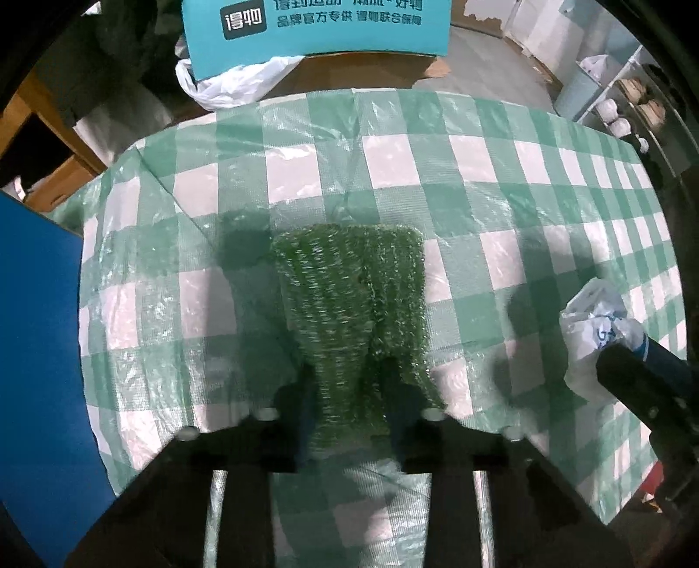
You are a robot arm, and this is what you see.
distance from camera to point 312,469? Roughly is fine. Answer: About 0.12 meters from the camera.
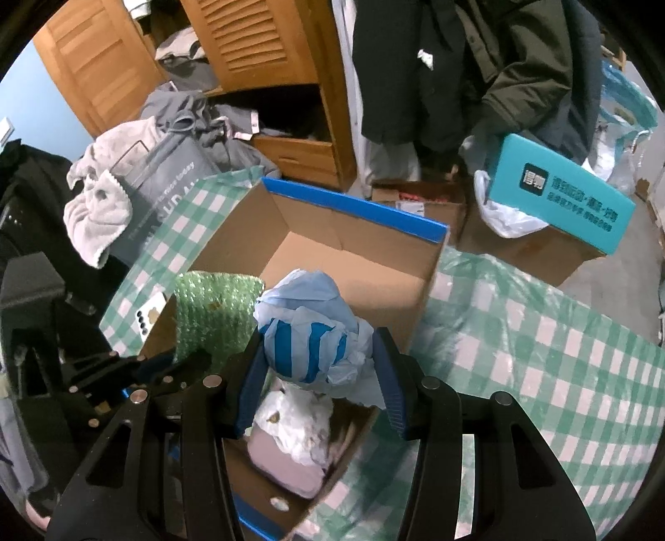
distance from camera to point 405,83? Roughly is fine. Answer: About 0.37 meters from the camera.
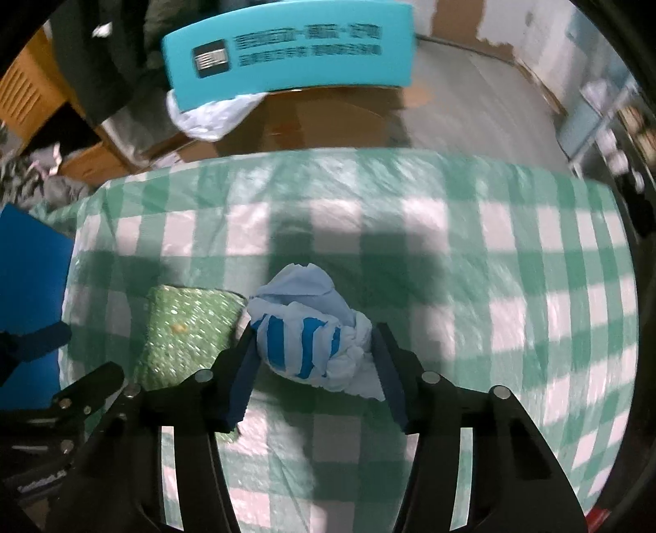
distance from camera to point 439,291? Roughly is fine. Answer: About 0.15 meters from the camera.
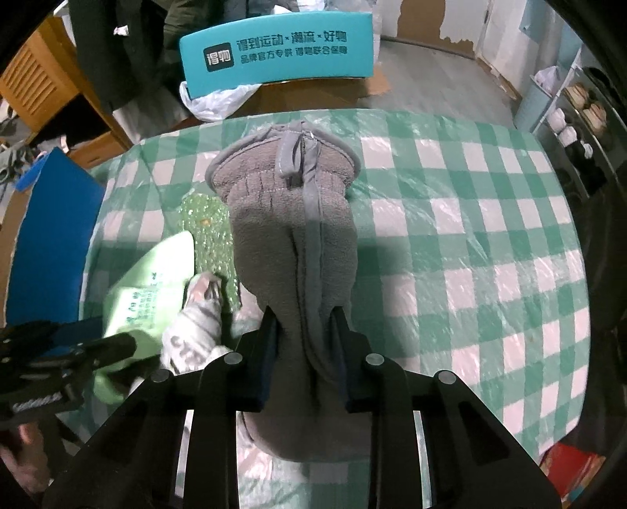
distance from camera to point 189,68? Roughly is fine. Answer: About 0.31 meters from the camera.
